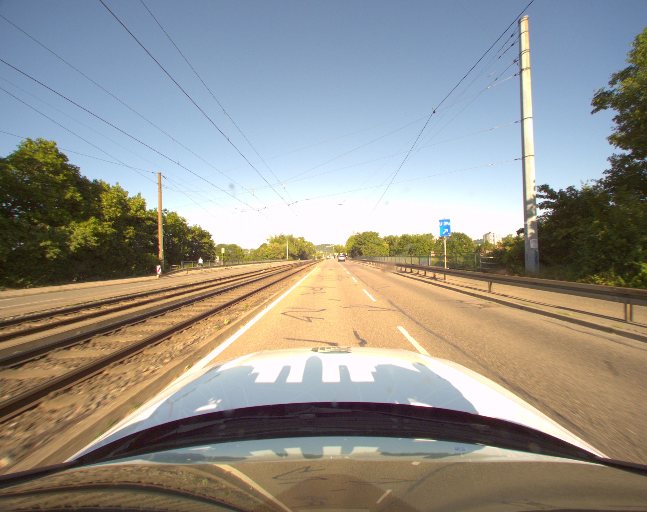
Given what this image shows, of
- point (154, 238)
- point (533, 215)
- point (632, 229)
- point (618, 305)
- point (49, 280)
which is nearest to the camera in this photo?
point (618, 305)

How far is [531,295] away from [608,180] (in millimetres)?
7861

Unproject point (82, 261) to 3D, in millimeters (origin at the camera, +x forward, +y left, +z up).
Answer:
(19989, 20286, -569)

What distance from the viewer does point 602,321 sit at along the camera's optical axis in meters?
4.92

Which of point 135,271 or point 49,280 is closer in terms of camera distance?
point 49,280

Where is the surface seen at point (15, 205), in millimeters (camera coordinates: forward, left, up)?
(18143, 23428, 3598)

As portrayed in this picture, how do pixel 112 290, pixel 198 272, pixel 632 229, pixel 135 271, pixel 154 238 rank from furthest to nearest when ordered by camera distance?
pixel 198 272 > pixel 154 238 > pixel 135 271 > pixel 112 290 > pixel 632 229

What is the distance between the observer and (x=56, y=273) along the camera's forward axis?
1774 centimetres

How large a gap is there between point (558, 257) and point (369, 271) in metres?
13.0

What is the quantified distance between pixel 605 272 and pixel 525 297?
13.0 ft

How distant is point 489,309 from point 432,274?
9.34 metres

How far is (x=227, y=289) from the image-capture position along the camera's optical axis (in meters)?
10.5

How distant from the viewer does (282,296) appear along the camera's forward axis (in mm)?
9330

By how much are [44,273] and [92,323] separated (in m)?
18.6

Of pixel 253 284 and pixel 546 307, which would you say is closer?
pixel 546 307

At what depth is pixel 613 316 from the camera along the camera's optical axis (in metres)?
5.15

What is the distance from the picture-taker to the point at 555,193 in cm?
1308

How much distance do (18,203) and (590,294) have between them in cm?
3415

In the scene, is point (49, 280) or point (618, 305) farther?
point (49, 280)

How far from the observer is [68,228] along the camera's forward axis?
18673mm

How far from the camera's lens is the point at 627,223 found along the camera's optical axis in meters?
8.11

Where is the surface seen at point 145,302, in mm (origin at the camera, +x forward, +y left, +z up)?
(8944, 6727, -1736)

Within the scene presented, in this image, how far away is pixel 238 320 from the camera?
5412mm
